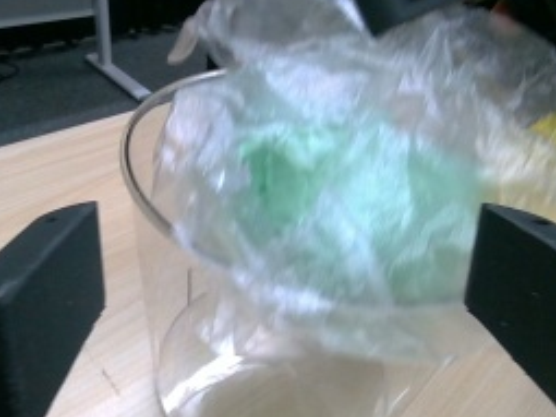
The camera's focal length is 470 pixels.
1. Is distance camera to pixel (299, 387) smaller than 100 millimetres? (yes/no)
No.
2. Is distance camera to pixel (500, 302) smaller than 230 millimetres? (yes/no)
Yes.
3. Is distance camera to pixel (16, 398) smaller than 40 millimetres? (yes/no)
No.
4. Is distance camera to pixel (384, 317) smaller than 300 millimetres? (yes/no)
Yes.
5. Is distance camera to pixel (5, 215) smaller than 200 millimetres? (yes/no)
No.
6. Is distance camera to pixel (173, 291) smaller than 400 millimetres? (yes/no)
Yes.
